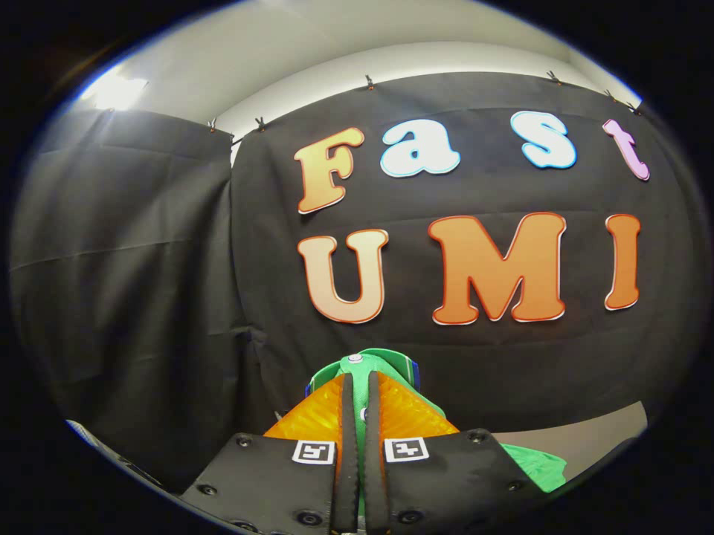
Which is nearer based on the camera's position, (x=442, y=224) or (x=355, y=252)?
(x=442, y=224)

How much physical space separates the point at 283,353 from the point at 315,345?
15.1 cm

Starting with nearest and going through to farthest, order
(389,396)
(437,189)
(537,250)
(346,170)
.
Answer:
(389,396)
(537,250)
(437,189)
(346,170)

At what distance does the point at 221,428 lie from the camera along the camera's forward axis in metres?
0.572

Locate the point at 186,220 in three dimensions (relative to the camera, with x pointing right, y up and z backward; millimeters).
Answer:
(-617, 198, -687)

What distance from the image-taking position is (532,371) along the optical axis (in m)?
0.486

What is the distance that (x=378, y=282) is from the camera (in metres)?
0.694

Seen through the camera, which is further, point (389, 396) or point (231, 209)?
point (231, 209)

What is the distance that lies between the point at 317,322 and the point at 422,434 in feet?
2.506

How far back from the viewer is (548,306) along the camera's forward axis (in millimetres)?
472

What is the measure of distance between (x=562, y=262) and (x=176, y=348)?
117.7 centimetres

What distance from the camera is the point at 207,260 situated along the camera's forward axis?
2.484 feet

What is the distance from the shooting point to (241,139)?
926 mm

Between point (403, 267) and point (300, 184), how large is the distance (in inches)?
19.72

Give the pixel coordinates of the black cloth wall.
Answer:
[131, 282]

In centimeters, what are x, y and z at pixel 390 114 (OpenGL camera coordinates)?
(11.0, 60.4, -65.1)

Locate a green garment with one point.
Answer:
(535,464)

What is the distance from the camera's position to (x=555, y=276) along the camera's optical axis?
46.1 centimetres

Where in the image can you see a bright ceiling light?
(114, 91)

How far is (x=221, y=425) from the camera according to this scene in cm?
57.9
